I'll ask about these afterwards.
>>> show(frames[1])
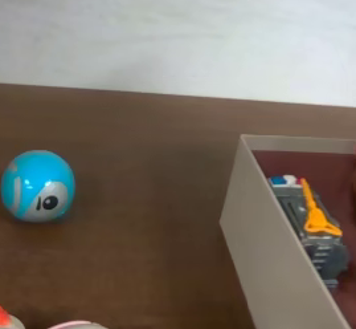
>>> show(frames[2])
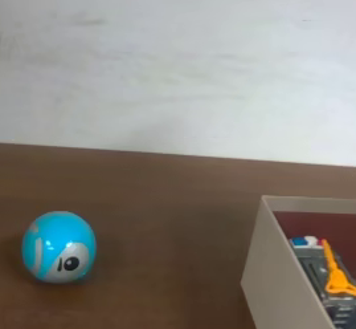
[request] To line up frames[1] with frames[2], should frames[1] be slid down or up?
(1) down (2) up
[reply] (1)
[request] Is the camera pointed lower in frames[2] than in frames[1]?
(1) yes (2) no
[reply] (2)
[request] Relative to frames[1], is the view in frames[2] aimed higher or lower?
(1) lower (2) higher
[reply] (2)
